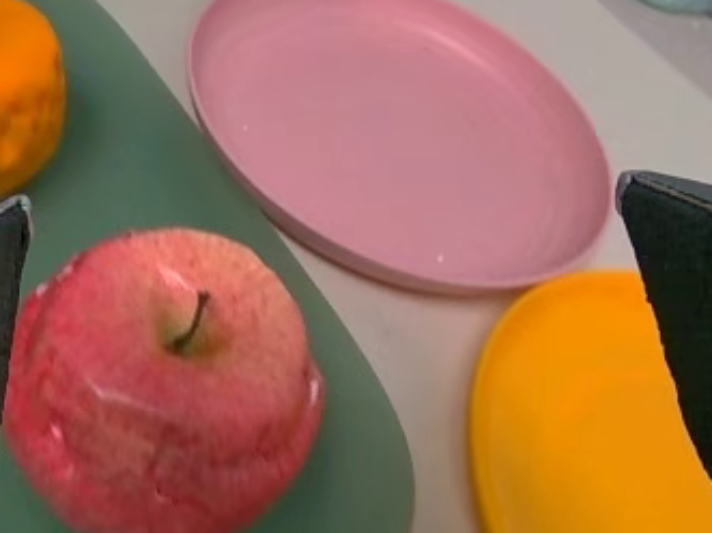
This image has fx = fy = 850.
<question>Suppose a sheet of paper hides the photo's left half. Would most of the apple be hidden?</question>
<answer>Yes</answer>
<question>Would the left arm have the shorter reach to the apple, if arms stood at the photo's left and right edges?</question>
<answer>Yes</answer>
